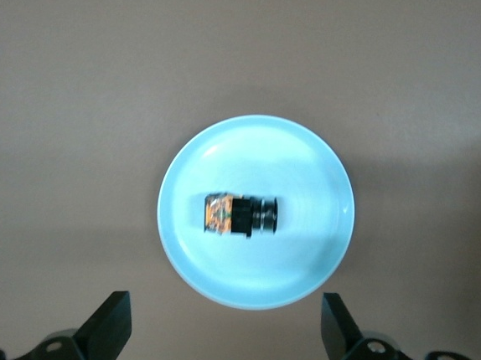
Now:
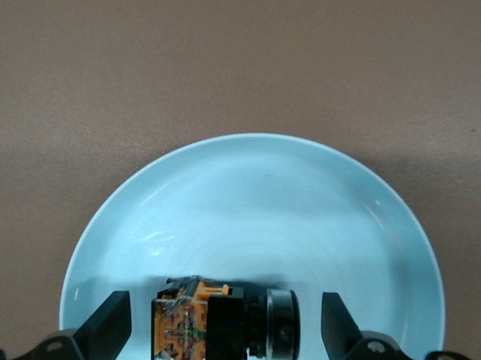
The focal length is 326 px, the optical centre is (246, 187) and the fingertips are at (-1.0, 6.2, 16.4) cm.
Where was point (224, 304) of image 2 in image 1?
[240, 202]
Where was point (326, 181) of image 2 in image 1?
[294, 141]
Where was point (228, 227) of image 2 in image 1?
[242, 165]
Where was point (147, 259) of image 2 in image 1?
[199, 182]
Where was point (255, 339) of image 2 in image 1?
[255, 218]
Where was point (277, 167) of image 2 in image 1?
[269, 133]
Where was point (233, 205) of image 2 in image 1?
[245, 154]
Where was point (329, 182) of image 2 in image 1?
[296, 142]
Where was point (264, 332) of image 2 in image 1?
[259, 215]
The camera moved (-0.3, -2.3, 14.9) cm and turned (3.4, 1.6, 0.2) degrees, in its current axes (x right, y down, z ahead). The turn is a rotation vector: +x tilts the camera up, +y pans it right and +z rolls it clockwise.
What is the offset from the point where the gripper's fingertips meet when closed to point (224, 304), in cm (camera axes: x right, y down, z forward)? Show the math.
Same point in image 1: (240, 202)
Lens distortion: small
Corrected for the turn = (240, 202) rotated by (-3.4, -1.6, -0.2) degrees = (231, 222)
Parallax in y = 222 - 304 = -82 px
Pixels from centre = 222 - 187 = 35 px
Depth = (focal length * move down - pixels from centre * move ahead) / parallax = (326 * (-2.3) - 35 * 14.9) / (-82) = (-749.8 - 521.5) / (-82) = -1271.3 / (-82) = 15.5 cm
Right of the camera = (x - centre x) * depth / focal length = (224 - 246) * 15.5 / 326 = -1.0 cm
Down from the camera = (y - centre y) * depth / focal length = (304 - 187) * 15.5 / 326 = 5.6 cm
Offset = (right, down, depth) - fingertips = (-1.0, 5.6, 15.5) - (-1.0, 6.2, 16.4) = (0.0, -0.6, -0.9) cm
Between the fingers? yes
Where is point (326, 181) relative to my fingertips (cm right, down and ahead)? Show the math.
Same point in image 1: (294, 141)
Lens distortion: small
Corrected for the turn = (294, 141) rotated by (-3.4, -1.6, -0.2) degrees = (284, 161)
Parallax in x = 284 - 326 = -42 px
Pixels from centre = 284 - 246 = 38 px
Depth = (focal length * move right - pixels from centre * move ahead) / parallax = (326 * (-0.3) - 38 * 14.9) / (-42) = (-97.8 - 566.2) / (-42) = -664 / (-42) = 15.8 cm
Right of the camera = (x - centre x) * depth / focal length = (326 - 246) * 15.8 / 326 = 3.9 cm
Down from the camera = (y - centre y) * depth / focal length = (181 - 187) * 15.8 / 326 = -0.3 cm
Offset = (right, down, depth) - fingertips = (3.9, -0.3, 15.8) - (-1.0, 6.2, 16.4) = (4.9, -6.5, -0.6) cm
Between the fingers? no
